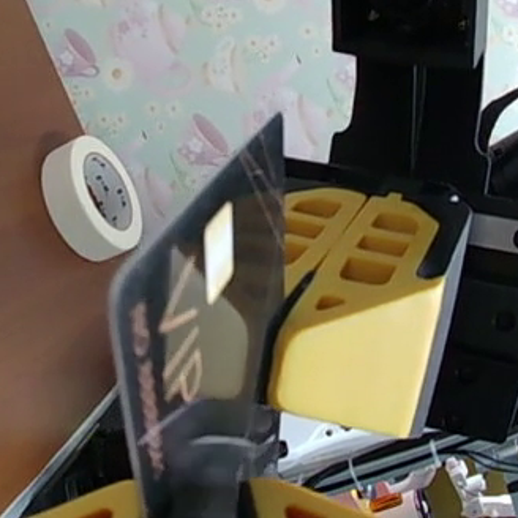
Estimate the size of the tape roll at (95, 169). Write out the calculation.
True span: about 10.7 cm
Opposite edges: (65, 146), (118, 253)
Span in pixels = sqrt((118 - 65)^2 + (253 - 146)^2) = 119 px
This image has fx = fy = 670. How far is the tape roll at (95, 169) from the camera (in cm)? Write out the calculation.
Depth = focal length * true span / span in pixels = 670 * 10.7 / 119 = 60.2 cm
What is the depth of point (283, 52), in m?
0.71
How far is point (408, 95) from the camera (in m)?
0.18
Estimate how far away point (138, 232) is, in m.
0.64
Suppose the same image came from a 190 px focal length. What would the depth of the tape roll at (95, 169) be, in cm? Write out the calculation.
Depth = focal length * true span / span in pixels = 190 * 10.7 / 119 = 17.1 cm
